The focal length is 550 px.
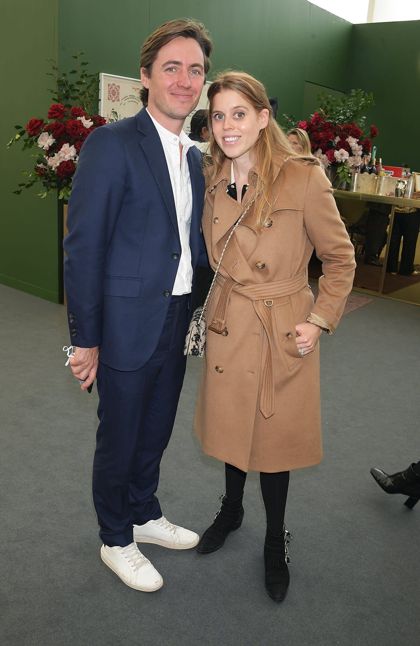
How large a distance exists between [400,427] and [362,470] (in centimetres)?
57

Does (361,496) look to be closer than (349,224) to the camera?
Yes

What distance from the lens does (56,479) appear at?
2.37 m

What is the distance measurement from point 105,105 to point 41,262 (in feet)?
4.92

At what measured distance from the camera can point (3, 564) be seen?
1.87 meters

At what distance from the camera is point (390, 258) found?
18.9ft

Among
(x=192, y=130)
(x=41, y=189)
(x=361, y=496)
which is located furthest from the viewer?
(x=41, y=189)

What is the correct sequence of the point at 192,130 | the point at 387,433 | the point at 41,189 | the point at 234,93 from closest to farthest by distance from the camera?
the point at 234,93, the point at 387,433, the point at 192,130, the point at 41,189

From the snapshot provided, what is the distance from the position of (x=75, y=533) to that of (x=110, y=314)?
96 centimetres

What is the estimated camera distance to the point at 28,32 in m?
4.55

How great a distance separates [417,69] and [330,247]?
25.8 feet

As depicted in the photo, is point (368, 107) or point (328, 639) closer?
point (328, 639)

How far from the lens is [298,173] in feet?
5.27

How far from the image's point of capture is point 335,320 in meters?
1.67

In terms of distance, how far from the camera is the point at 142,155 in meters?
1.56

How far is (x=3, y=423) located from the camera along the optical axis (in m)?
2.81

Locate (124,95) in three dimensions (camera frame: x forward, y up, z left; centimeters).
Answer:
(475, 198, 74)

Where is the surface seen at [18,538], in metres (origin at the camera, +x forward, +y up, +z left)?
(2.00, -0.79, 0.70)

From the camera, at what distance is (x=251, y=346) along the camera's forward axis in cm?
168

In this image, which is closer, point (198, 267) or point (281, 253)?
point (281, 253)

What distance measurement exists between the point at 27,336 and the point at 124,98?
7.38 ft

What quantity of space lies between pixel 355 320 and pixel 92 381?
3732 millimetres

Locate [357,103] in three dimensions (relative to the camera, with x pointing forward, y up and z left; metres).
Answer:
(5.04, 2.02, -1.36)
